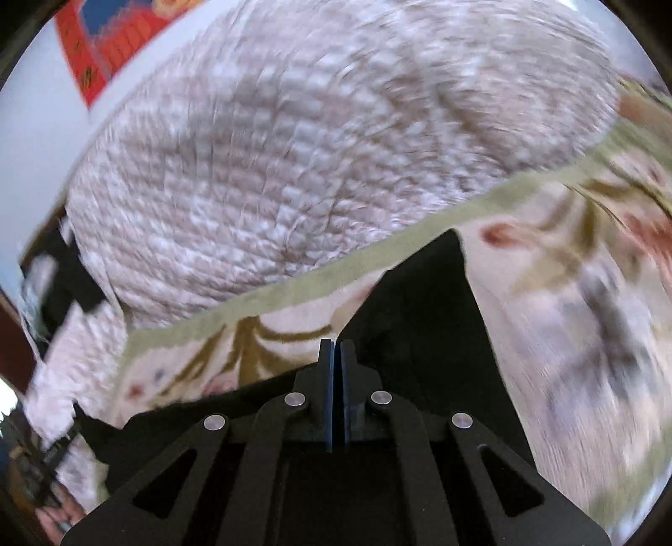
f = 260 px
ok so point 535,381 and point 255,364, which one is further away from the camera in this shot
Point 255,364
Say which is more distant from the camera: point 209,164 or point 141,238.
Point 141,238
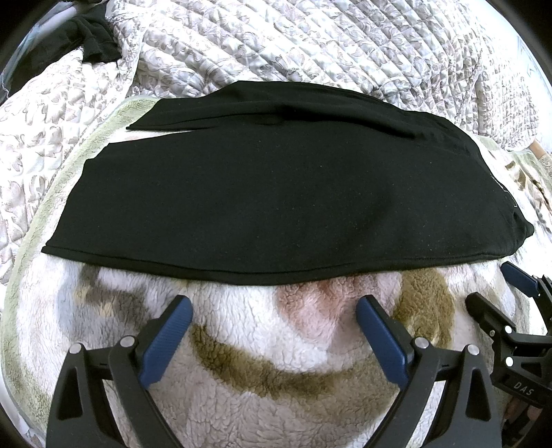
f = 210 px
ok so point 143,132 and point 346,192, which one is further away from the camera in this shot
Point 143,132
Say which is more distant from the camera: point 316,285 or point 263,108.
Point 263,108
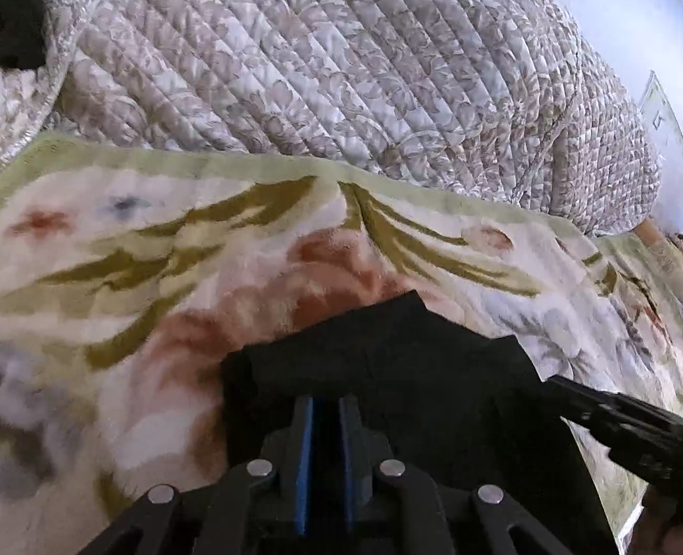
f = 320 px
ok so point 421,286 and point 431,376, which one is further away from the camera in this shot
Point 421,286
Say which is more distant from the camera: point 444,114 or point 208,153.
Point 444,114
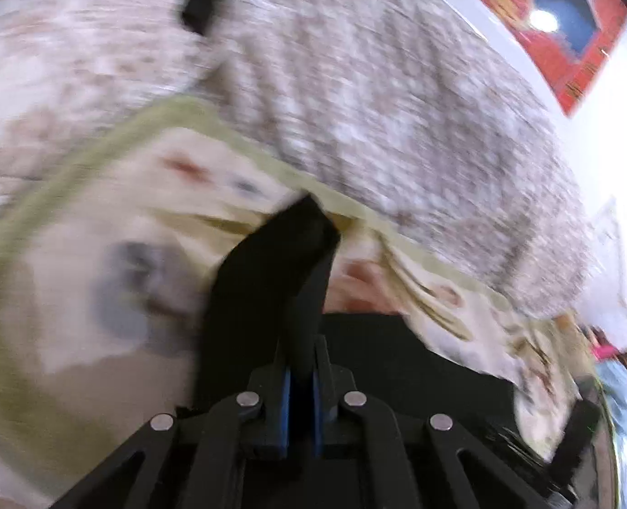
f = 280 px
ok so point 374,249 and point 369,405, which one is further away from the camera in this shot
Point 374,249
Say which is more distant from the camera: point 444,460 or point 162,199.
Point 162,199
